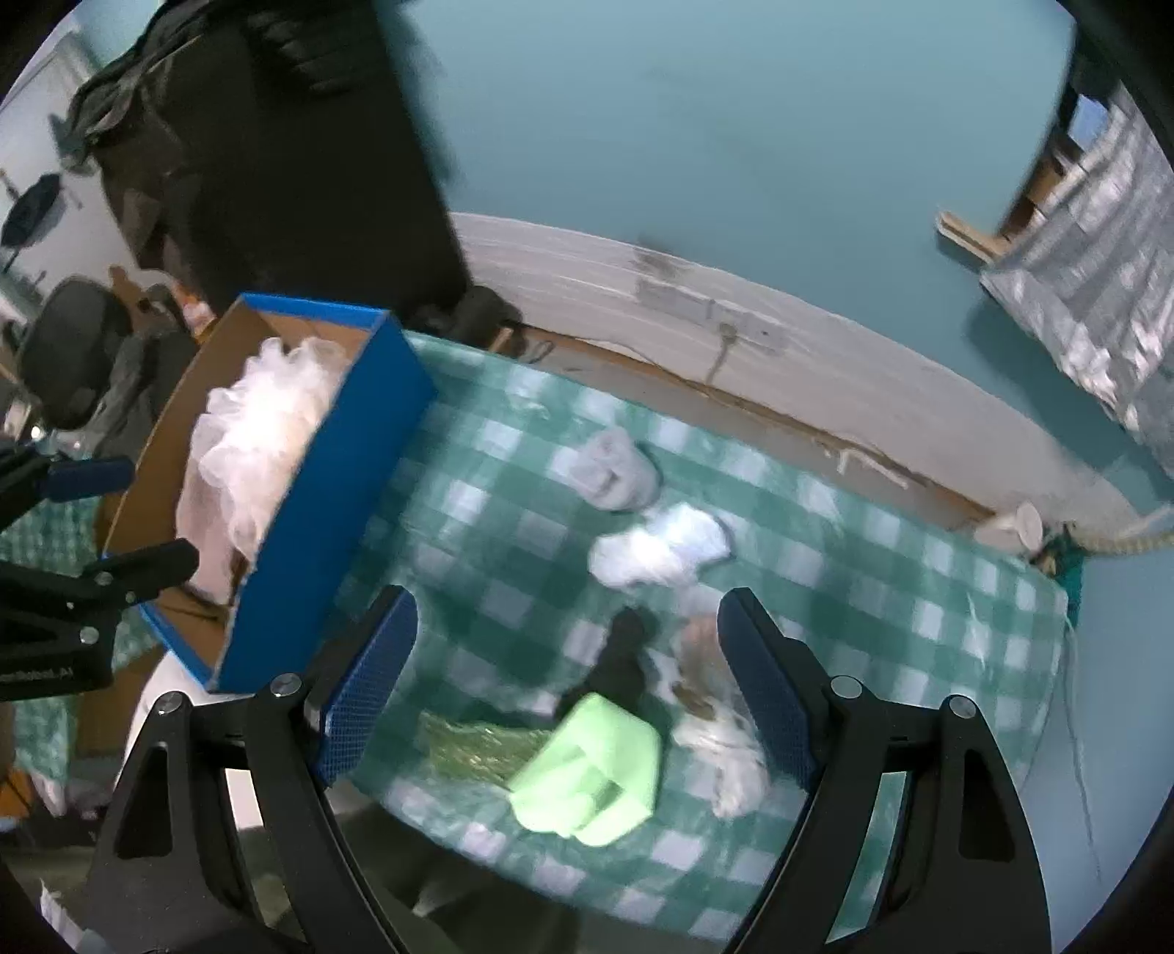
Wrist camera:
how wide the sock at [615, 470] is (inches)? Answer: approx. 2.5 in
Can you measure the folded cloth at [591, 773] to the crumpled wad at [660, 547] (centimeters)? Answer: approx. 15.4 cm
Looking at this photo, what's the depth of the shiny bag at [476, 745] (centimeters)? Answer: approx. 24.9 cm
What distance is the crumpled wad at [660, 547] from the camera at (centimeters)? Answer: approx. 28.7 cm
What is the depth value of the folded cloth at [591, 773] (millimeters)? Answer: approx. 236 mm
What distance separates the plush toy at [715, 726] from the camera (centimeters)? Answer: approx. 24.3 cm
